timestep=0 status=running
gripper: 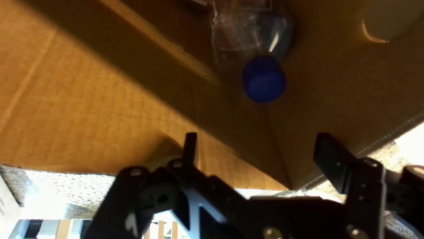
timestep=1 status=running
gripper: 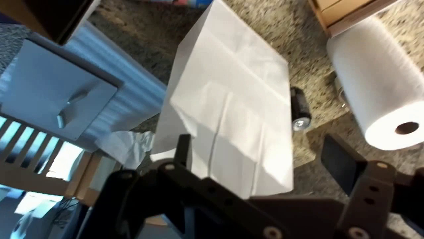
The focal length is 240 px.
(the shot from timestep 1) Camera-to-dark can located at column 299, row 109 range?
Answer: 68.0cm
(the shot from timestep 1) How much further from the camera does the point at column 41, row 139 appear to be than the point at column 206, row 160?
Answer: 67.8cm
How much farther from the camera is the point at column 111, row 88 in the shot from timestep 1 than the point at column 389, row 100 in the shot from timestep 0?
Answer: 44.0cm
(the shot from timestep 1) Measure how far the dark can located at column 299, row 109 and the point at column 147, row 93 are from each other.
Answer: 41.5cm
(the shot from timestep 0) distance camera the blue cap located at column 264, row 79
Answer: 17.6cm
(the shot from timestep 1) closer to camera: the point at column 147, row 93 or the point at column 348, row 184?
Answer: The point at column 348, row 184
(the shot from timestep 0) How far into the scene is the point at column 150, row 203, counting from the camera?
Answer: 11.2cm
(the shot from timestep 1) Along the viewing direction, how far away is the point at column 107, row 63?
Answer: 52.3cm
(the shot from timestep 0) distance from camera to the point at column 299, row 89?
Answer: 19.8cm
